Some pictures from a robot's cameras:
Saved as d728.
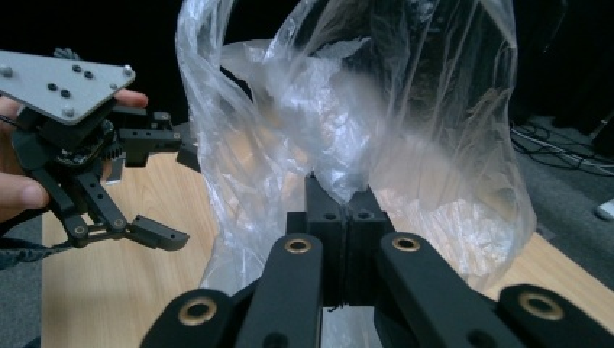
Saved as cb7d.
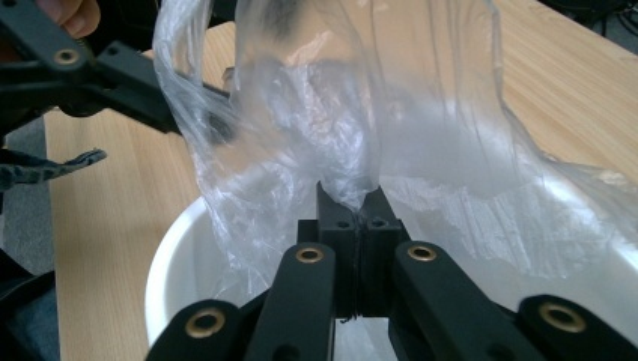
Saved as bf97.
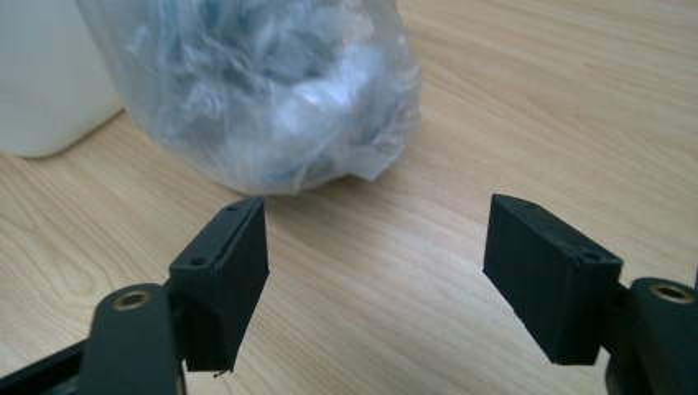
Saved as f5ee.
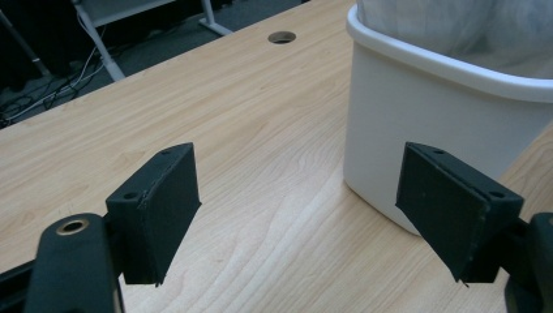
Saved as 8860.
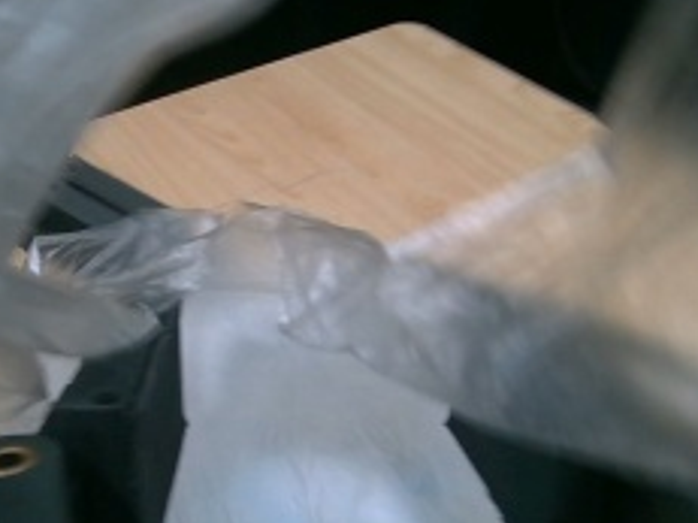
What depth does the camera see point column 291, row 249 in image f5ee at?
23.4 centimetres

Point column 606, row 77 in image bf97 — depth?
24.0 centimetres

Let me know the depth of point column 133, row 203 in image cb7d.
29.5 centimetres

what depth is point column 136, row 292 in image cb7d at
25.1 centimetres

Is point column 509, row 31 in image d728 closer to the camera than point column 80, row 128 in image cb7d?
Yes

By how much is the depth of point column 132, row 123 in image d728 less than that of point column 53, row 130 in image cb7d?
9.3 centimetres

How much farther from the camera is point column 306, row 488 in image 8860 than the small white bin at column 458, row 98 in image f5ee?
14.4 centimetres

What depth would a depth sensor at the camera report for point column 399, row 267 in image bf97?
17.0 centimetres

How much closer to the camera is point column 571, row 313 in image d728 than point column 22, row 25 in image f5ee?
145.1 centimetres

